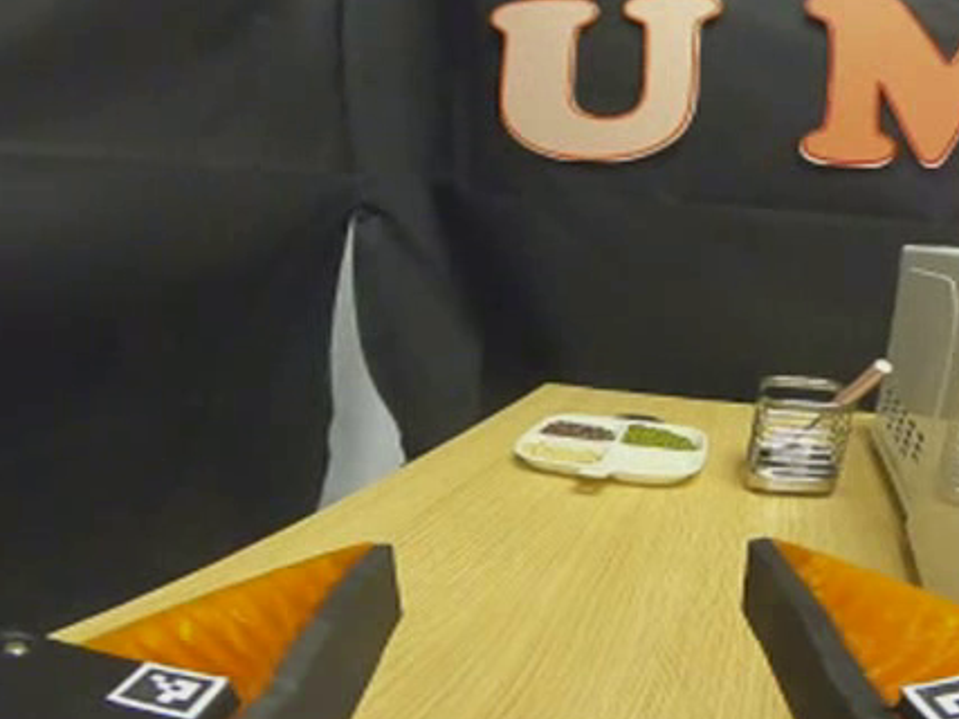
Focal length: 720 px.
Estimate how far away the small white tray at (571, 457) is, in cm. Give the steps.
True size ≈ 17.1 cm
Edges: (518, 440), (706, 455)
Apparent size = √((706 − 518)² + (455 − 440)²) = 189 px
Distance = focal length × true size / apparent size = 720 × 17.1 / 189 = 65.1 cm
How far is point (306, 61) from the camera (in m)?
1.056
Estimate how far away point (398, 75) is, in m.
1.119
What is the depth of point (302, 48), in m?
1.047
